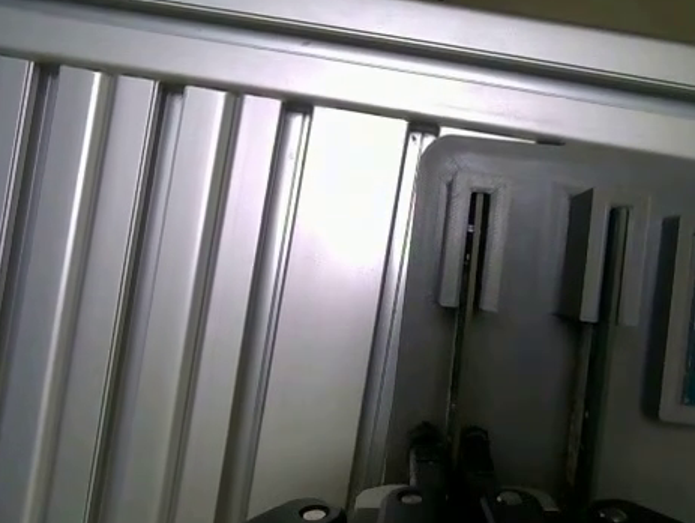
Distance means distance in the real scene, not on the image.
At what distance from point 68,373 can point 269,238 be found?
0.076 metres

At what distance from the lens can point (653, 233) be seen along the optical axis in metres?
0.165

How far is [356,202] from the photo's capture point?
0.184m

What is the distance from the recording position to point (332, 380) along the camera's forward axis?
0.183m

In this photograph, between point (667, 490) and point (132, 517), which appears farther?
point (132, 517)

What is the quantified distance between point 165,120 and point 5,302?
7.6cm

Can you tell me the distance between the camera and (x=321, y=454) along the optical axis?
183 millimetres

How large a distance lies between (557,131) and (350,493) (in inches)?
5.08

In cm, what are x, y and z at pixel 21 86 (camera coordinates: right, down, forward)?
(-10.1, -5.4, 19.2)

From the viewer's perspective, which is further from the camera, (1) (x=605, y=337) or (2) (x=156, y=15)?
(2) (x=156, y=15)

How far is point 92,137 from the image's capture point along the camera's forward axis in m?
0.190

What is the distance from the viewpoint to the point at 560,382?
0.551ft

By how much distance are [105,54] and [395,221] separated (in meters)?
0.103

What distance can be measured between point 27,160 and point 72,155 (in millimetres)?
15

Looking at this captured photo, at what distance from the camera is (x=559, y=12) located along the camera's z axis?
102.1cm

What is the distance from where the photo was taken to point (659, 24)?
1.008 metres

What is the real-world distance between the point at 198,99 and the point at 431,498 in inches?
5.40

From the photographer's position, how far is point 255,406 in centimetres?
18.7

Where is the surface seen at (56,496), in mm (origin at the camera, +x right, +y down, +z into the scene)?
(-90, 73, 189)

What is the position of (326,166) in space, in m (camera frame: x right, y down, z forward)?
(-0.006, -0.029, 0.184)
